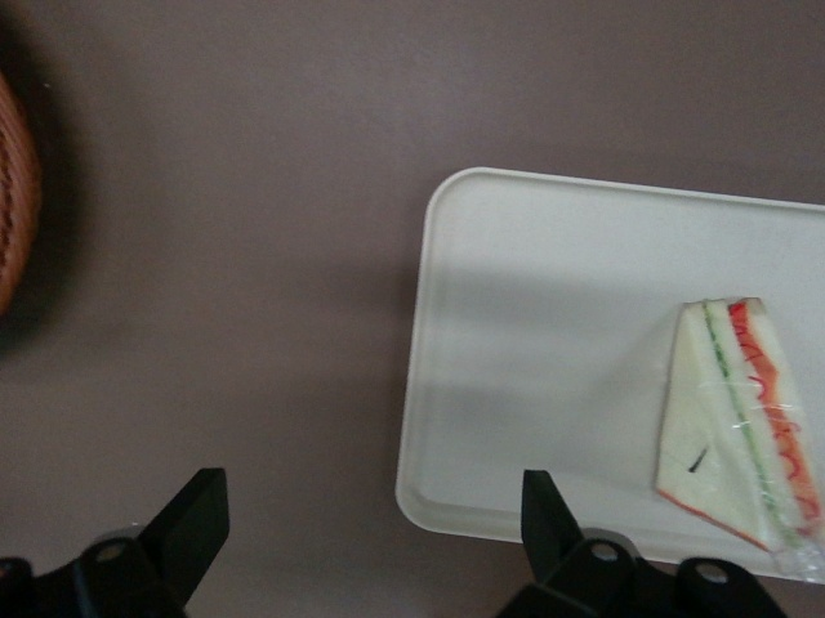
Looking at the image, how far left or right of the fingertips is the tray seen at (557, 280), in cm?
Roughly 10.8 centimeters to the right for the tray seen at (557, 280).
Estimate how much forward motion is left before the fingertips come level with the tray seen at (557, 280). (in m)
That'd be 0.180 meters.
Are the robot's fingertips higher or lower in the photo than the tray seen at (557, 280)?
The robot's fingertips are lower in the photo.
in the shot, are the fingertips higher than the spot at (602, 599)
Yes.
